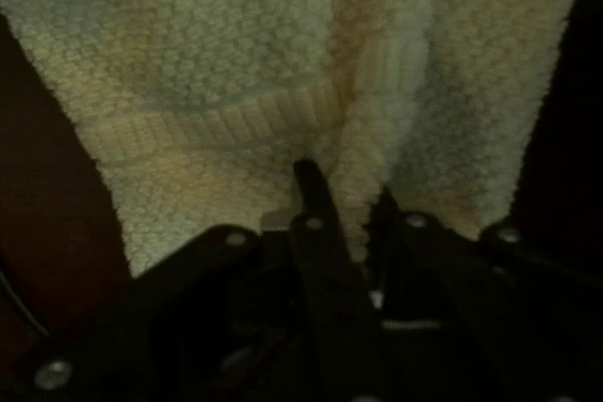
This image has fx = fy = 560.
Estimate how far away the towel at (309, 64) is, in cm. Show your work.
Real size ~ 14.6 cm
Edge pixels: (32, 64), (555, 64)
Size in pixels = 555 - 32 = 523 px
Depth = focal length * real size / size in pixels = 560 * 14.6 / 523 = 15.6 cm
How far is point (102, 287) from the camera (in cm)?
22.8
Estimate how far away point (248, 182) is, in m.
0.174
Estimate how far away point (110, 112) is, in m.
0.170
